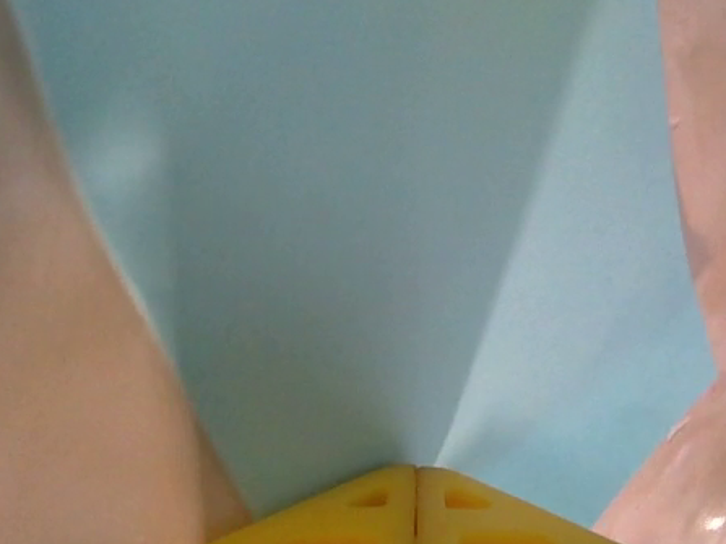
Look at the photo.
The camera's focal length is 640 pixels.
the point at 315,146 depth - 0.073 m
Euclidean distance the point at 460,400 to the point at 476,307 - 0.015 m
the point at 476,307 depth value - 0.096 m
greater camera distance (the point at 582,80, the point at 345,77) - the point at 582,80
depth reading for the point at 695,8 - 0.115 m
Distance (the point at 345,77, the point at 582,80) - 0.046 m
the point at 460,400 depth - 0.098 m
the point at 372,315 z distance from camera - 0.084 m
